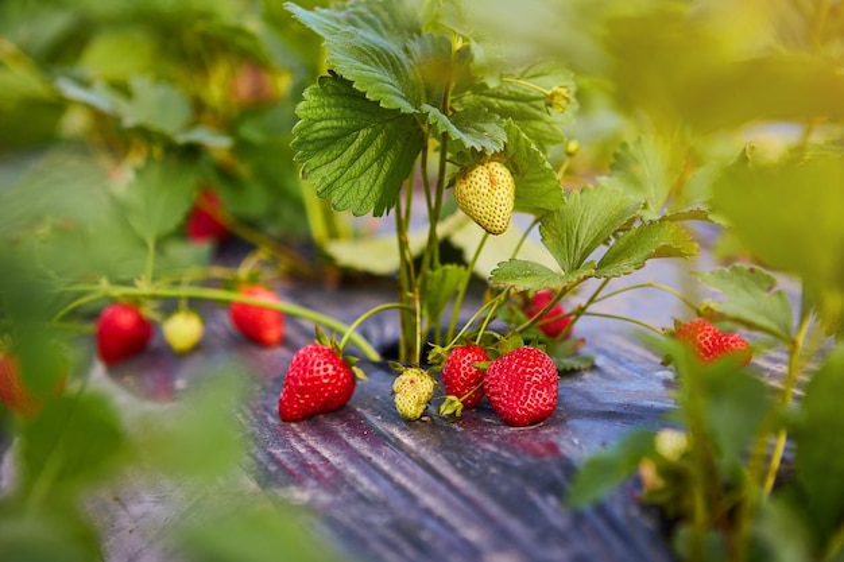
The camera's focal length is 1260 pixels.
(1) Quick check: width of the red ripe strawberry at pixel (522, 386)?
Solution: 3.1 centimetres
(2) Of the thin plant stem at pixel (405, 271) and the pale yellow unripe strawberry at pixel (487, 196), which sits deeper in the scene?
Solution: the thin plant stem
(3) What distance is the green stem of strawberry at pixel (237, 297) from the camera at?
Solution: 65.7 centimetres
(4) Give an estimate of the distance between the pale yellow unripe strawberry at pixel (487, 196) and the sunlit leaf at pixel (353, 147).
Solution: 6.2 centimetres
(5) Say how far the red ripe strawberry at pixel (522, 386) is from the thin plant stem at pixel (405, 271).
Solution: 11.3 centimetres
